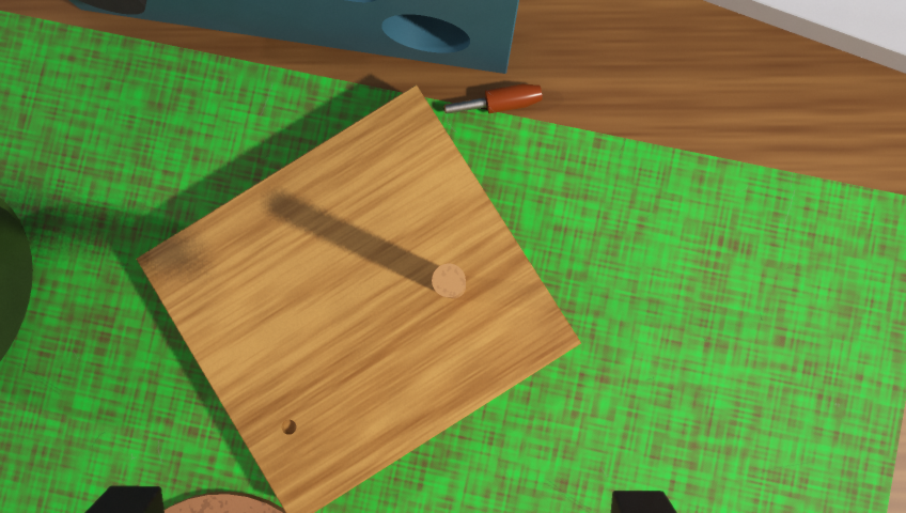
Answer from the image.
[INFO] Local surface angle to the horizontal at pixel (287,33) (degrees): 90
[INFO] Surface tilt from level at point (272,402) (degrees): 0
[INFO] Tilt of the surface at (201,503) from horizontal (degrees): 0
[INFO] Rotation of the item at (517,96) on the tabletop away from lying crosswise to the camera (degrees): 10
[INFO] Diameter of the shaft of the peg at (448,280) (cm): 0.9
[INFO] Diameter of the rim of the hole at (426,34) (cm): 3.4
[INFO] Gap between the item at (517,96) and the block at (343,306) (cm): 0.6
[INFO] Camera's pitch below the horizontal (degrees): 86
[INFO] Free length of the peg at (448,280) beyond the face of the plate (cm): 6.7
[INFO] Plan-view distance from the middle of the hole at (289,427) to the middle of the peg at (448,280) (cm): 8.2
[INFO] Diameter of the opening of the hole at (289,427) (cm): 0.6
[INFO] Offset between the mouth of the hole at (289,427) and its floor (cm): 0.3
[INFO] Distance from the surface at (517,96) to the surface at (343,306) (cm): 11.0
